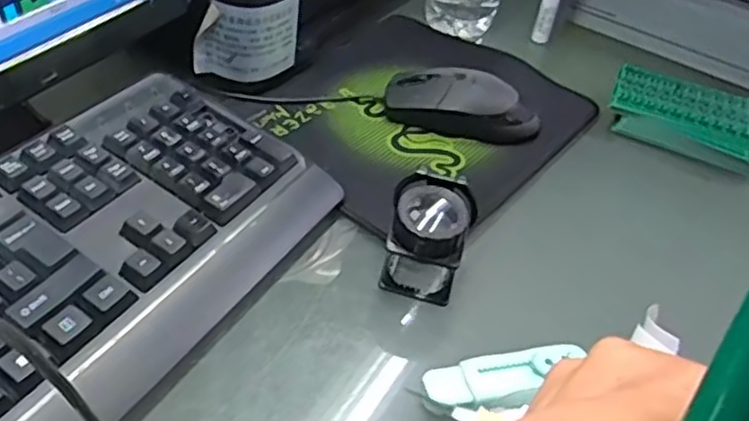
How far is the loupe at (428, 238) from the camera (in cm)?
38.9
